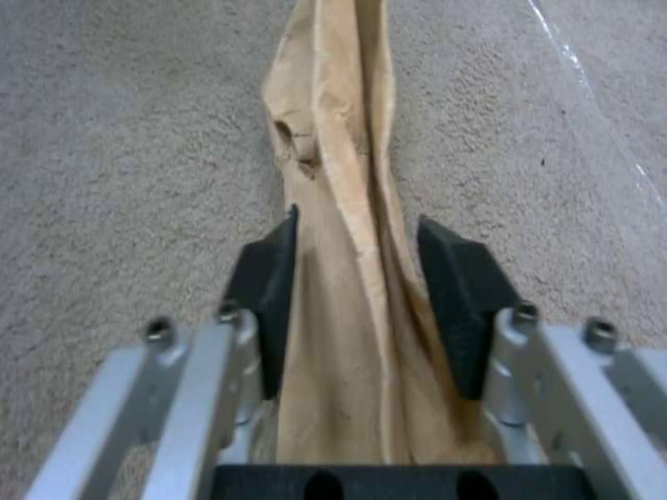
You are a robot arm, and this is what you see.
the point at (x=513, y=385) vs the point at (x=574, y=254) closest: the point at (x=513, y=385)
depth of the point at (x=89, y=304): 148 millimetres
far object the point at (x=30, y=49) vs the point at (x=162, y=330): the point at (x=30, y=49)
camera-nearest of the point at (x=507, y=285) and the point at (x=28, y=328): the point at (x=507, y=285)
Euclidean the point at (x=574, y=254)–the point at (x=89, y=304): 257 millimetres
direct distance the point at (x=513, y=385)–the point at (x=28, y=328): 181 millimetres
